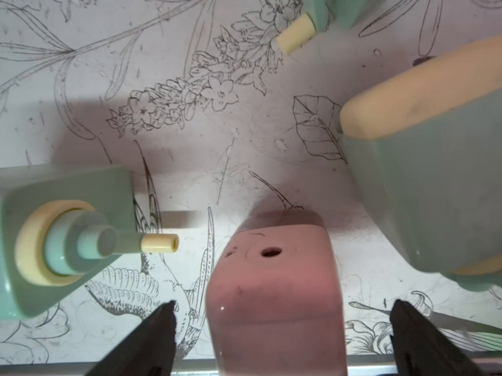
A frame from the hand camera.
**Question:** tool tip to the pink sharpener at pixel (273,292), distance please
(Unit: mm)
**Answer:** 13 mm

